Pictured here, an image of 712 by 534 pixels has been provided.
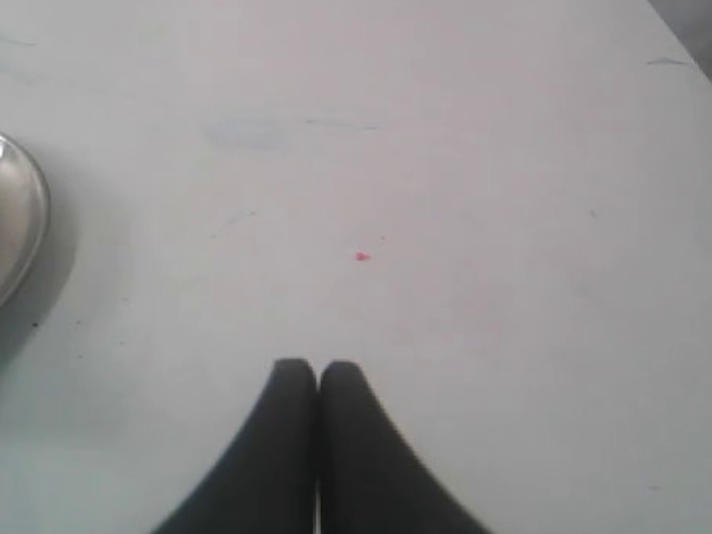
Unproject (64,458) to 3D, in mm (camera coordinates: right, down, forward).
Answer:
(-111, 73, 297)

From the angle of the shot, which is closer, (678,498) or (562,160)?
(678,498)

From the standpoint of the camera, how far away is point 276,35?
1.978 ft

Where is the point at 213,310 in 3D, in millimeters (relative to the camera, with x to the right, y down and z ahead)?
(-67, 21, 362)

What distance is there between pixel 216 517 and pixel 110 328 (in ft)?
0.97

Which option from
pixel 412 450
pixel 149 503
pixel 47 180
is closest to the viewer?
pixel 412 450

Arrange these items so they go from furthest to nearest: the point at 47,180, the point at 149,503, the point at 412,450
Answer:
the point at 47,180
the point at 149,503
the point at 412,450

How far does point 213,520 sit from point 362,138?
42.9 cm

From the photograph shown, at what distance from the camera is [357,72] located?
1.828 ft

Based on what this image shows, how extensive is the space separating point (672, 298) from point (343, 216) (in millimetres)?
168

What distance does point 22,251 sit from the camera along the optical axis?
0.37 m

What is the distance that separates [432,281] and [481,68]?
24.5 centimetres

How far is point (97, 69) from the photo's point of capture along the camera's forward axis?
54.4 cm

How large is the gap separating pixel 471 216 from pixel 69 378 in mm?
224

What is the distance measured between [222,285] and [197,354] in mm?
46

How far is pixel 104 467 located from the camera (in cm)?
29.4

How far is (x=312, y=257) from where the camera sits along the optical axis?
39.5cm

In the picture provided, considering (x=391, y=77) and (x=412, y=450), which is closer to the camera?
(x=412, y=450)

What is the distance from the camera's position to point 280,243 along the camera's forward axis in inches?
15.85

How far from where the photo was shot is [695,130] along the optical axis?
510 millimetres

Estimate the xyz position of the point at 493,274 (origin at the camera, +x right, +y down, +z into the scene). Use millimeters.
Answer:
(69, 4, 392)

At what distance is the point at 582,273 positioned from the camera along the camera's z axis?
1.299ft

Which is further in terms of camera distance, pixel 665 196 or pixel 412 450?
pixel 665 196
